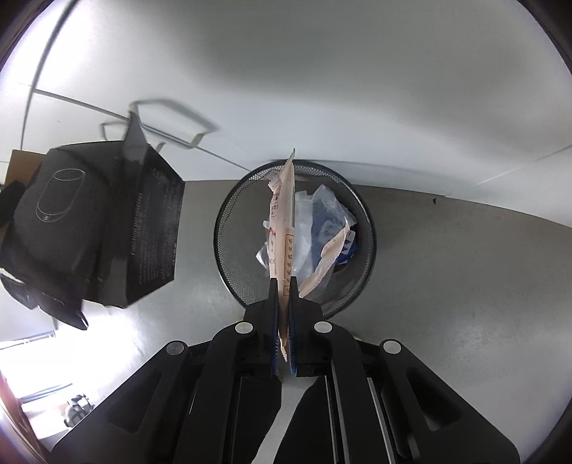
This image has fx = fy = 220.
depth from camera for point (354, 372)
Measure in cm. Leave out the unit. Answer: 5.4
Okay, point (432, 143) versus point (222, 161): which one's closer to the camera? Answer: point (432, 143)
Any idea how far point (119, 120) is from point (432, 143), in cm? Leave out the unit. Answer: 29.8
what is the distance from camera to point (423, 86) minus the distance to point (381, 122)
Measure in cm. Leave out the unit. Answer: -6.2
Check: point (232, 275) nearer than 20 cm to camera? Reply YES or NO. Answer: NO.
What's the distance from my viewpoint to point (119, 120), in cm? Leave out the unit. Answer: 14.3
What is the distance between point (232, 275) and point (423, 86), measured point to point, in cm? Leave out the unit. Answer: 36.2
